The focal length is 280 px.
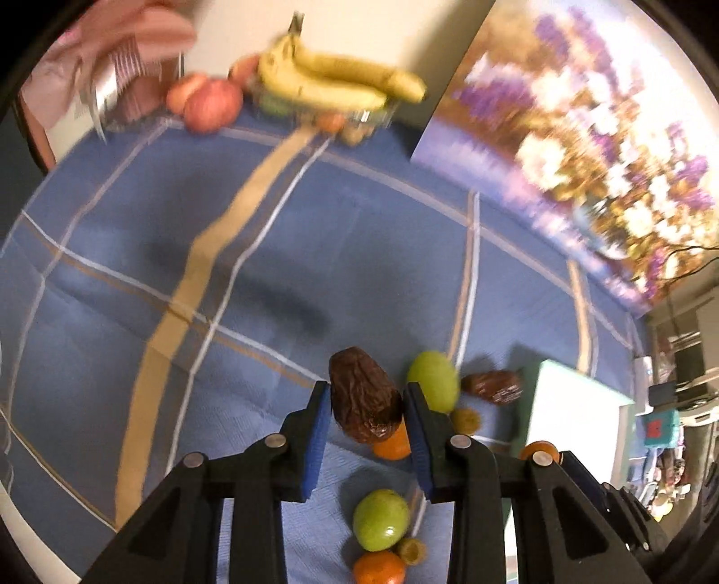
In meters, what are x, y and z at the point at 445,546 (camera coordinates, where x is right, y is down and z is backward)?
(0.071, 0.201, -0.170)

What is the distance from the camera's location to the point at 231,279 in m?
0.196

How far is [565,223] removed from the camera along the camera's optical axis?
30.4 cm

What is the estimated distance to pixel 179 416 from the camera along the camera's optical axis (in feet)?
0.509

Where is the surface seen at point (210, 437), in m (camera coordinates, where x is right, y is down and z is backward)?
(-0.107, 0.085, -0.158)

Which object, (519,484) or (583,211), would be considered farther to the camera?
(583,211)

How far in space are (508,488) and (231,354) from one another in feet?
0.600

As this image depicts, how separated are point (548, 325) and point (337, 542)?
0.309 metres

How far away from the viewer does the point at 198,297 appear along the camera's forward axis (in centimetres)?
18.5

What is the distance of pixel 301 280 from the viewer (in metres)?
0.213

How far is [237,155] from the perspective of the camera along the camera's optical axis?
0.239 meters

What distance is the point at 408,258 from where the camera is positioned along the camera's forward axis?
0.247 metres

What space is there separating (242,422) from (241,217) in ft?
0.557

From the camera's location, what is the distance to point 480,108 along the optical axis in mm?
228

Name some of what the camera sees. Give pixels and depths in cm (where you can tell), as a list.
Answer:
- green-rimmed tray (579, 422): 24.9 cm
- dark brown wrinkled fruit (363, 400): 10.6 cm
- clear box (370, 117)
- pink gift wrap (73, 78)
- flower painting (584, 134)

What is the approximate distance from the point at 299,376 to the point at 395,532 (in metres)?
0.132

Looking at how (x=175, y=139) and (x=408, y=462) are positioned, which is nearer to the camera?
(x=408, y=462)

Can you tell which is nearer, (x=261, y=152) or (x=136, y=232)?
(x=136, y=232)
